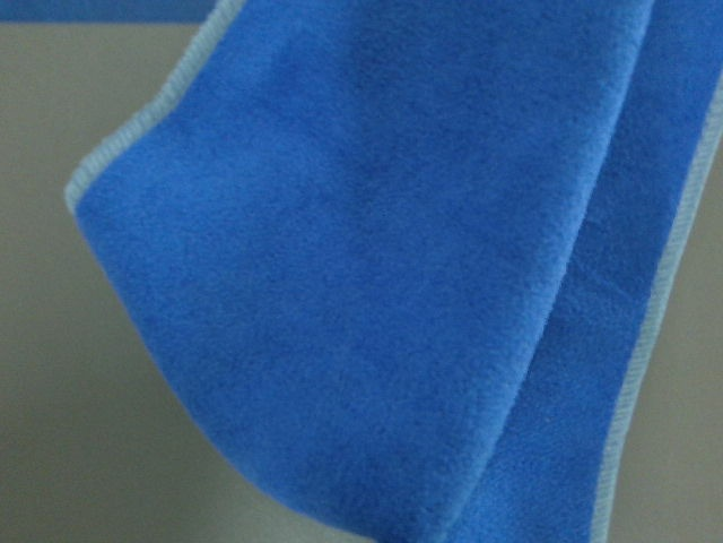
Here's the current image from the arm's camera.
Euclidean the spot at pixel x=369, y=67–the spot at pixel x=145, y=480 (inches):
5.9
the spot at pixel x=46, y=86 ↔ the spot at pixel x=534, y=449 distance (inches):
7.3
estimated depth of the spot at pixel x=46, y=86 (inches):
6.3
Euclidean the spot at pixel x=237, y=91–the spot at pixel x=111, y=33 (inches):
1.7
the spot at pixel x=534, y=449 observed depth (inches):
6.3
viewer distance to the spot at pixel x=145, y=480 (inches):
6.7
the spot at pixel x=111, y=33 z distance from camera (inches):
6.2
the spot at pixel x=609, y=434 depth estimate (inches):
6.4
